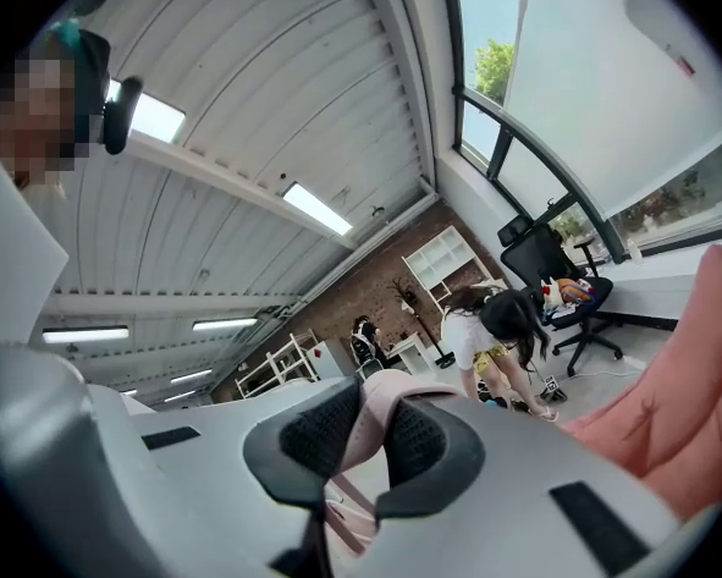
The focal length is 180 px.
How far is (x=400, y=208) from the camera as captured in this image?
3903 millimetres

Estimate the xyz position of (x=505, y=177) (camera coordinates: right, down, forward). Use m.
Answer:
(1.884, -1.462, 1.822)

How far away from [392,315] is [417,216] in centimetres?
220.9

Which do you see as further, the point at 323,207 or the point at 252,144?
the point at 323,207

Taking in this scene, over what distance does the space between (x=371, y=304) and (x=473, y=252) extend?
234.9 centimetres

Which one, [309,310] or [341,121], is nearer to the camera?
[341,121]

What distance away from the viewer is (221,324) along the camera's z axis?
3004mm

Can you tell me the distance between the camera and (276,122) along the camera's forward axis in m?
1.31

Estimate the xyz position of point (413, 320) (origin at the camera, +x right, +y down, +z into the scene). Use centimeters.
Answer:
(108.5, 66.2, 371.7)

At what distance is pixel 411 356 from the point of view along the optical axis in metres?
3.37

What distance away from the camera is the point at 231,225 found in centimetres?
203.1

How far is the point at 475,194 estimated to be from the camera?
2.27 m

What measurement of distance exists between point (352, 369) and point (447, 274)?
113.46 inches

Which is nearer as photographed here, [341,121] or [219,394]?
[341,121]

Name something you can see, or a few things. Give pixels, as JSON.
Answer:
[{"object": "seat", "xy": [694, 423]}]

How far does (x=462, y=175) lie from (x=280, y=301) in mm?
4468

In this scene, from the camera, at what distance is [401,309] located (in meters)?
3.83

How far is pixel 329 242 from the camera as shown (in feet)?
11.80
